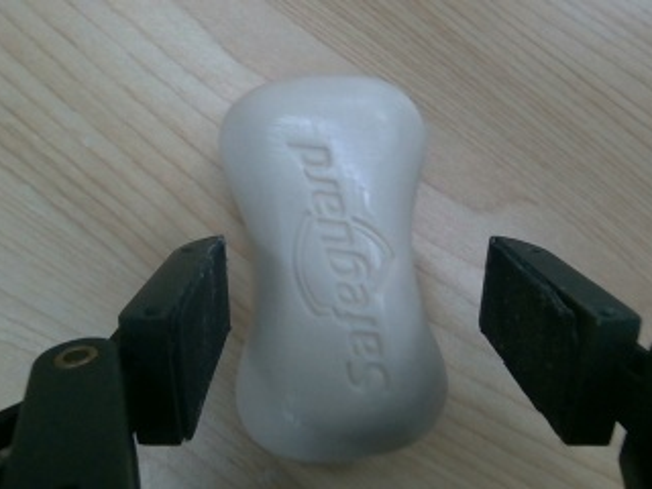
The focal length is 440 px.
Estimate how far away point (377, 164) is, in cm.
8.5
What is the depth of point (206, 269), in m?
0.082
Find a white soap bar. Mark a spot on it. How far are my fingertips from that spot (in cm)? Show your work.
Where the fingertips would meet: pixel (356, 270), depth ≈ 11.2 cm
White soap bar: pixel (345, 382), depth ≈ 8.0 cm
Forward = object depth − fingertip depth = 8.0 − 11.2 = -3.2 cm
Right of the fingertips ≈ -0.4 cm
Down from the fingertips ≈ 1.8 cm
Total distance = √(forward² + right² + down²) = √((-3.2)² + (-0.4)² + 1.8²) = 3.7 cm
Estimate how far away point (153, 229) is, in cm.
12.5
